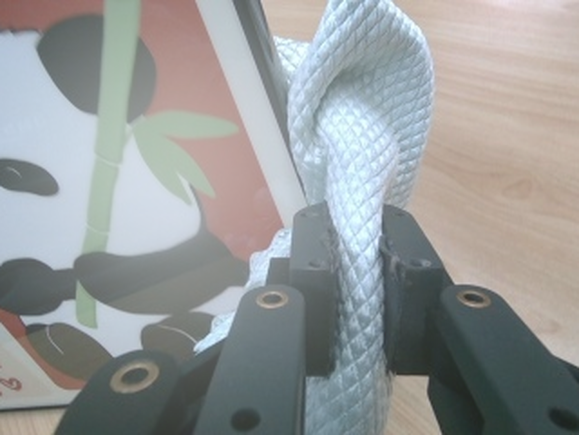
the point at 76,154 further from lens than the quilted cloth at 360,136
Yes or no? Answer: Yes.
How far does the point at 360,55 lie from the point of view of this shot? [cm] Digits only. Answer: 9.9
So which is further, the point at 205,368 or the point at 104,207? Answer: point at 104,207
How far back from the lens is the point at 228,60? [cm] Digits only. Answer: 11.6
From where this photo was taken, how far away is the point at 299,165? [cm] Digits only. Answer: 11.4
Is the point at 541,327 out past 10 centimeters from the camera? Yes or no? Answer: Yes.
